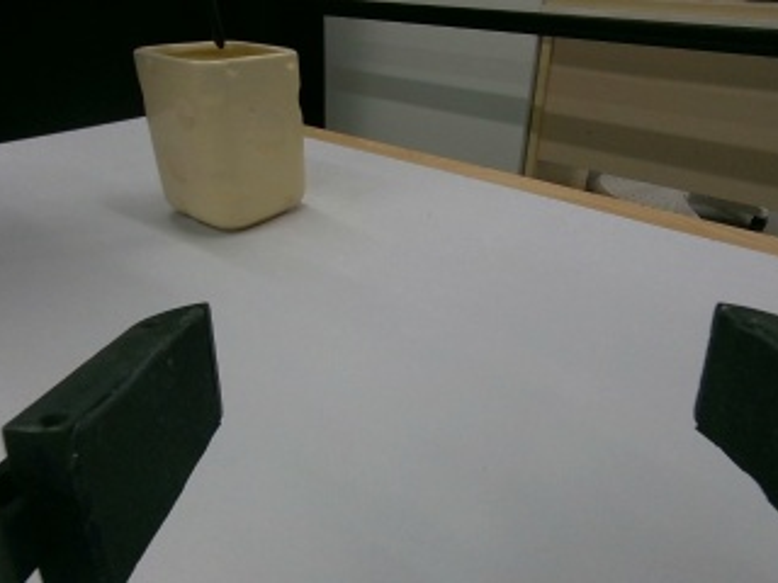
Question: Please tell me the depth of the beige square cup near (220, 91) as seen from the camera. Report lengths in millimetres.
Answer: The beige square cup near (220, 91) sits about 307 mm away.

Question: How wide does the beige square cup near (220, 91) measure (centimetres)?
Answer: Around 9.8 cm, I'd say.

